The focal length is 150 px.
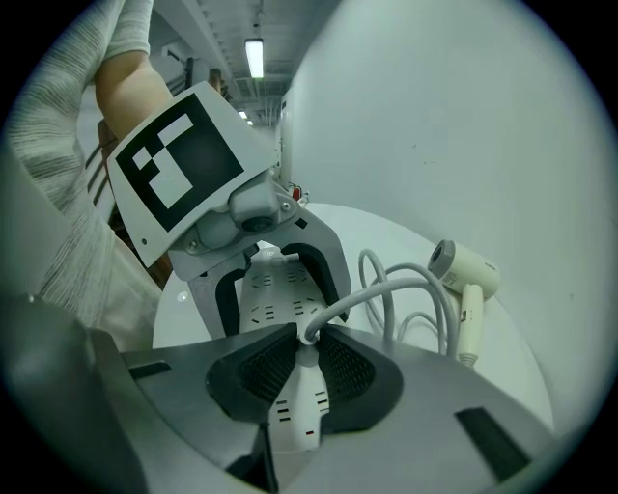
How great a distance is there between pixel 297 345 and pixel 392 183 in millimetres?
570

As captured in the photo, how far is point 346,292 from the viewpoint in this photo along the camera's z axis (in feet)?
0.450

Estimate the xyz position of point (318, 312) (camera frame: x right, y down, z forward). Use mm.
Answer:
(9, 64, 134)

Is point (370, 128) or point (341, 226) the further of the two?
point (370, 128)

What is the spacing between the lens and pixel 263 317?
0.121 metres

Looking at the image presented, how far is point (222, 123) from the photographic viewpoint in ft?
0.198

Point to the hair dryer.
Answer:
[463, 270]

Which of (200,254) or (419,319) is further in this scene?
(419,319)

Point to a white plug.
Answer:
[306,339]

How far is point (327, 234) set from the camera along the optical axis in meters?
0.127

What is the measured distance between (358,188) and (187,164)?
0.732m

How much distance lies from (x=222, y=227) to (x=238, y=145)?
5.6 centimetres

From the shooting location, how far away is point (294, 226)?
0.119m

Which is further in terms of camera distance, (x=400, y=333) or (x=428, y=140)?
(x=428, y=140)

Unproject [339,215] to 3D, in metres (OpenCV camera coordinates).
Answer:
(0.083, -0.087, 0.390)

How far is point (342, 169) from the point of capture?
0.807 m

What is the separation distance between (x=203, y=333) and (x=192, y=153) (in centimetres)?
17.7

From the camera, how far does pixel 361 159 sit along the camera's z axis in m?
0.614

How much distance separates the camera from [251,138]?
0.071m
